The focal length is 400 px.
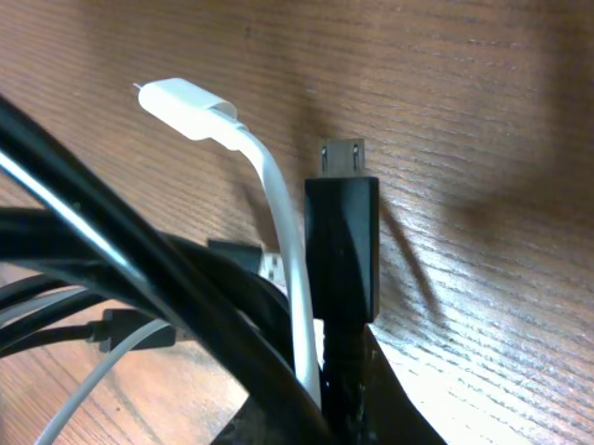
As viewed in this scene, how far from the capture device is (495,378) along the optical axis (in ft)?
0.42

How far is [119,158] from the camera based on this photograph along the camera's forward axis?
210 mm

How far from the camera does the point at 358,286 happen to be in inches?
3.54

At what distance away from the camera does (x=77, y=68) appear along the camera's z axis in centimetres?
21.9

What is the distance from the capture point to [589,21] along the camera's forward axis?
106 mm

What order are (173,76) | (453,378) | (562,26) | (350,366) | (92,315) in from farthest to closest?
(92,315) > (173,76) > (453,378) > (562,26) > (350,366)

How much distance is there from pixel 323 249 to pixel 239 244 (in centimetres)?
9.0

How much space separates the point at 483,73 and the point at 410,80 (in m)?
0.02

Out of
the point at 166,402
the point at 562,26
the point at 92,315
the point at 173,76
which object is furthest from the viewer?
the point at 92,315

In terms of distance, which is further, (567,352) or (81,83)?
(81,83)

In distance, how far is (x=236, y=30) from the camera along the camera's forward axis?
0.17 m

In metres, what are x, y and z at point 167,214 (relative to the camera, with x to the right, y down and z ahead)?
(-0.062, -0.004, 0.197)

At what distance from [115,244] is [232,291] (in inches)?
1.10

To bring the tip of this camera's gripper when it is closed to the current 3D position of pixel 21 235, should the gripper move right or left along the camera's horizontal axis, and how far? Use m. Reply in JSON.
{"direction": "left", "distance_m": 0.046}

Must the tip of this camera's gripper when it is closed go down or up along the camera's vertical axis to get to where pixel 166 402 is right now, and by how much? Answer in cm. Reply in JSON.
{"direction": "down", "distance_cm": 6.0}

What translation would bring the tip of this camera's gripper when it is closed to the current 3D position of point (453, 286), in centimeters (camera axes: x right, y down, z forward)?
(4.8, -1.3, 3.7)

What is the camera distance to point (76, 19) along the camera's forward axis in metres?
0.22

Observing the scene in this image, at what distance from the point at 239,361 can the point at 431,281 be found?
0.09m

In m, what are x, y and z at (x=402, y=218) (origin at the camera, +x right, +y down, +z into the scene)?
(0.037, -0.002, 0.139)

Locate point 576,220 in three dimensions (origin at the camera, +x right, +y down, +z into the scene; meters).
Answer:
(0.082, -0.001, 0.112)

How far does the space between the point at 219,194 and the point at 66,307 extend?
2.84 inches

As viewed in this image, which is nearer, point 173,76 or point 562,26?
point 562,26

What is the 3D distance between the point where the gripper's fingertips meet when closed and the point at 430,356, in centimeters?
6.2

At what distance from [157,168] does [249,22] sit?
0.264 feet

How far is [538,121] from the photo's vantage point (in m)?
0.12

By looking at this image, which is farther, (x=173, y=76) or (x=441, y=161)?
(x=173, y=76)

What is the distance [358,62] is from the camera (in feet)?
0.46
